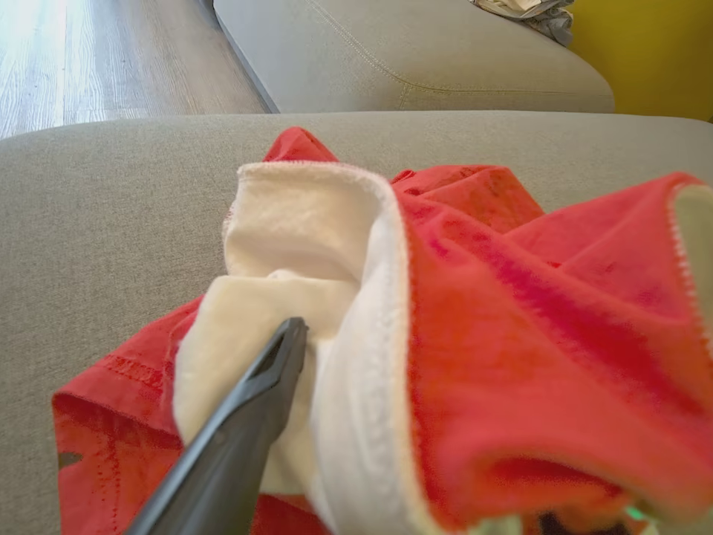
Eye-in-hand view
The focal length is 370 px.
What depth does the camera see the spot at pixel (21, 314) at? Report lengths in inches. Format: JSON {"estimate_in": 6.5}
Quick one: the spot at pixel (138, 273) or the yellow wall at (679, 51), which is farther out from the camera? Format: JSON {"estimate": "yellow wall at (679, 51)"}
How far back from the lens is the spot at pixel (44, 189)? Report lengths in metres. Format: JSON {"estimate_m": 0.219}
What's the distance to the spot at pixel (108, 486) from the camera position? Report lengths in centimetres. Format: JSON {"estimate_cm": 12.2}
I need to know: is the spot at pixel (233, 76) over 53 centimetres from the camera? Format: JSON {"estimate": true}
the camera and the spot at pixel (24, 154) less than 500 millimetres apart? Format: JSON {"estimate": true}
